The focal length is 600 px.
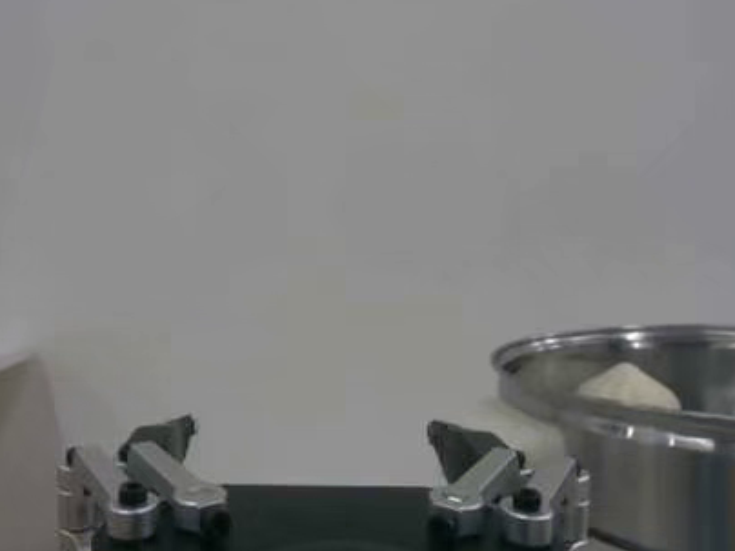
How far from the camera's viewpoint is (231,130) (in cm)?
66.6

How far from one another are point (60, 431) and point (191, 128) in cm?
39.6

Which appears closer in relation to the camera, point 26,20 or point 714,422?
point 714,422

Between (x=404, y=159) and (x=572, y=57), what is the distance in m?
0.210

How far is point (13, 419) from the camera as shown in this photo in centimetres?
67.4

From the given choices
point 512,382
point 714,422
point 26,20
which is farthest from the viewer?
point 26,20

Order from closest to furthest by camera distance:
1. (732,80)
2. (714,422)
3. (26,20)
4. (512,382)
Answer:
(714,422)
(512,382)
(26,20)
(732,80)

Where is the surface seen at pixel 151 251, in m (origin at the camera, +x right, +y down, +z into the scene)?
(-0.251, -0.028, 0.669)

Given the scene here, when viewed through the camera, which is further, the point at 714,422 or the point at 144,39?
the point at 144,39

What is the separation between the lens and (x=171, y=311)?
0.675 m

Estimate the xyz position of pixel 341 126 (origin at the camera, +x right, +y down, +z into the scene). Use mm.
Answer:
(-32, -166, 673)

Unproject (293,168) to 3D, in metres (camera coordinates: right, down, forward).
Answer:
(-0.085, -0.121, 0.672)

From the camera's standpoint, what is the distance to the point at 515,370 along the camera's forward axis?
17.96 inches

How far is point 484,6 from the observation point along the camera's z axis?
2.215 ft

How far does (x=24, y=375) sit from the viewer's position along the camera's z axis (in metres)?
0.669

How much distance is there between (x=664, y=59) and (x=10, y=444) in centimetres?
87.3

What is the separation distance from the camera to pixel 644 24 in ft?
2.258

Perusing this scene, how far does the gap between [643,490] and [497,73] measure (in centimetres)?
49.8

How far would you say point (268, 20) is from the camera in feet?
2.174

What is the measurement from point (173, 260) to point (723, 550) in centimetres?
56.1

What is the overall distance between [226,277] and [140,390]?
17.0cm

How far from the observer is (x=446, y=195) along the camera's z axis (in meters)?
0.683

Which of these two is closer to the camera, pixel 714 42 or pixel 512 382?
pixel 512 382
